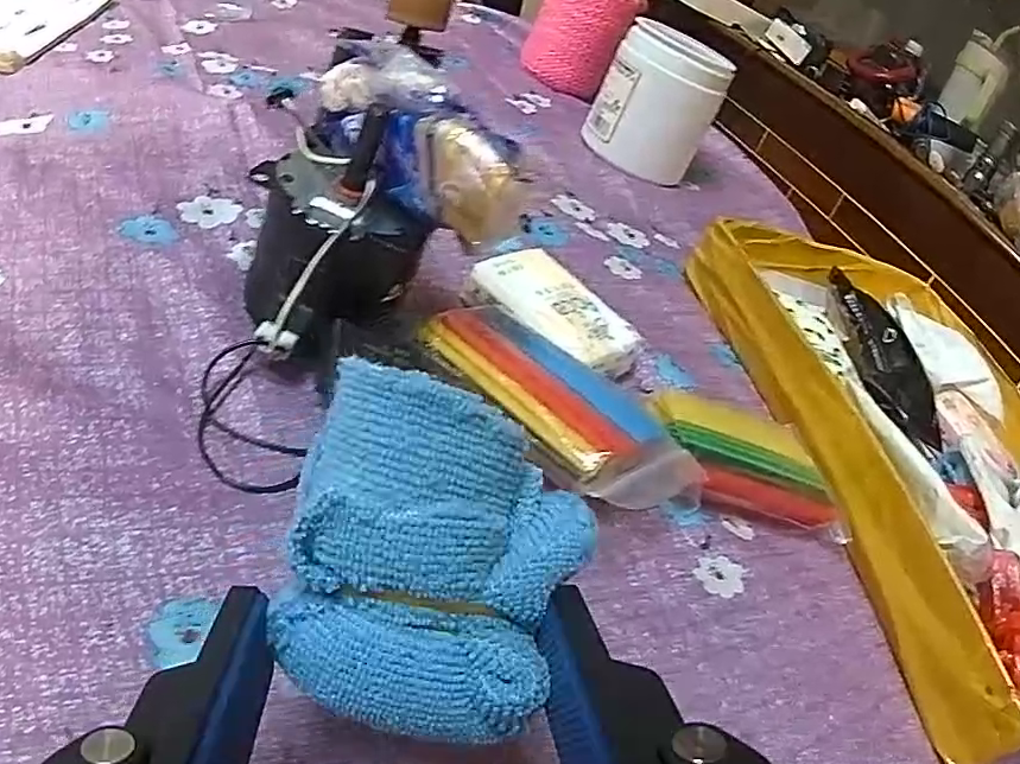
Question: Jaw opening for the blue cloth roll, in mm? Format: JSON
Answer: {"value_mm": 41}

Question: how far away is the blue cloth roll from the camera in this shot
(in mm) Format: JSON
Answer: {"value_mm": 106}

